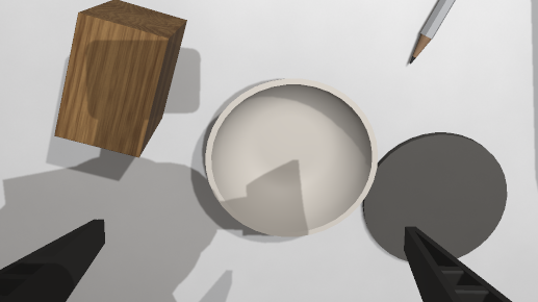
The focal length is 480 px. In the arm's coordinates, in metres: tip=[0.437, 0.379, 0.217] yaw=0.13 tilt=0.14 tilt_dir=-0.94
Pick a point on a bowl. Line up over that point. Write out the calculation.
Bowl: at (291, 157)
Where the gripper would land: (258, 94)
Error right in the image ≈ 0.018 m
Error up in the image ≈ -0.042 m
Image right, in the arm's axes = (cos(yaw), sin(yaw)) = (cos(0.13), sin(0.13)) = (0.992, 0.130)
Image up, in the arm's axes = (-sin(yaw), cos(yaw)) = (-0.130, 0.992)
Move = error right × image right + error up × image up = 0.018 × (0.992, 0.130) + (-0.042) × (-0.130, 0.992) = (0.023, -0.039) m
New position = tip + move = (0.437, 0.379) + (0.023, -0.039) = (0.460, 0.340) m
Length of the move = √(0.023² + (-0.039)²) = 0.045 m
Lined up already (within 0.02 m)? 0.045 ≥ 0.02, so no
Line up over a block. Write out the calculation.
Block: at (119, 76)
Where the gripper would land: (258, 94)
Error right in the image ≈ -0.059 m
Error up in the image ≈ 0.020 m
Image right, in the arm's axes = (cos(yaw), sin(yaw)) = (cos(0.13), sin(0.13)) = (0.992, 0.130)
Image up, in the arm's axes = (-sin(yaw), cos(yaw)) = (-0.130, 0.992)
Move = error right × image right + error up × image up = -0.059 × (0.992, 0.130) + 0.020 × (-0.130, 0.992) = (-0.061, 0.012) m
New position = tip + move = (0.437, 0.379) + (-0.061, 0.012) = (0.376, 0.391) m
Length of the move = √((-0.061)² + 0.012²) = 0.062 m
Lined up already (within 0.02 m)? 0.062 ≥ 0.02, so no
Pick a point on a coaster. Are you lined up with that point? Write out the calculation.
Coaster: at (436, 194)
Where the gripper would land: (258, 94)
Error right in the image ≈ 0.103 m
Error up in the image ≈ -0.066 m
Image right, in the arm's axes = (cos(yaw), sin(yaw)) = (cos(0.13), sin(0.13)) = (0.992, 0.130)
Image up, in the arm's axes = (-sin(yaw), cos(yaw)) = (-0.130, 0.992)
Move = error right × image right + error up × image up = 0.103 × (0.992, 0.130) + (-0.066) × (-0.130, 0.992) = (0.111, -0.052) m
New position = tip + move = (0.437, 0.379) + (0.111, -0.052) = (0.548, 0.327) m
Length of the move = √(0.111² + (-0.052)²) = 0.123 m
Lined up (within 0.02 m)? 0.123 ≥ 0.02, so no
